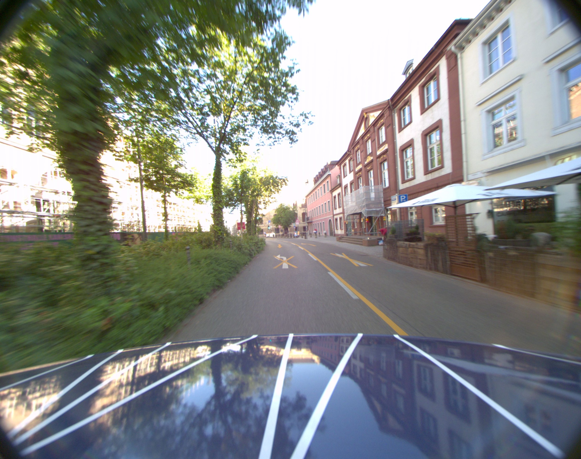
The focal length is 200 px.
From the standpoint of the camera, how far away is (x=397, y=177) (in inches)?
621

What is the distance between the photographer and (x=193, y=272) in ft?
18.9

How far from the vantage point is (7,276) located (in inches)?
142

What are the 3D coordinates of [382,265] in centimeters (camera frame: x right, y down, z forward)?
(413, 154, 926)

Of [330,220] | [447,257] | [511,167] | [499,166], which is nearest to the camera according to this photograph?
[447,257]

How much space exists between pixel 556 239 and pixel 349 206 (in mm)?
18018

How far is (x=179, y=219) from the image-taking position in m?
44.2

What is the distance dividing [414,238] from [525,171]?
4475 mm

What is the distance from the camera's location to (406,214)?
15.2 metres

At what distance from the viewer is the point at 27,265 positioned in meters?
4.22

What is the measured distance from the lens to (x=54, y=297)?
3801mm

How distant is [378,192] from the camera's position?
17.5 m

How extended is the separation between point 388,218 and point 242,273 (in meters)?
14.8

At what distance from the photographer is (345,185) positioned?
28.2m

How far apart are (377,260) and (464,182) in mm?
5784

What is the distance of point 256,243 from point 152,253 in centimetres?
747

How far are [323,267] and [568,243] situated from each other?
6.77 metres

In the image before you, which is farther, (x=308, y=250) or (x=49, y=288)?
(x=308, y=250)

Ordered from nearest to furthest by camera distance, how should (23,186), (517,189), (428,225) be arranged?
(517,189)
(428,225)
(23,186)

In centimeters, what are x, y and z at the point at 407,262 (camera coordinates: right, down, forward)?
(465, 122, 817)

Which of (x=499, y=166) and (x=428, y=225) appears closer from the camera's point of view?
(x=499, y=166)

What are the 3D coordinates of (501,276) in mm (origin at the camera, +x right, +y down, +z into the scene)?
(4858, 1037, 4730)
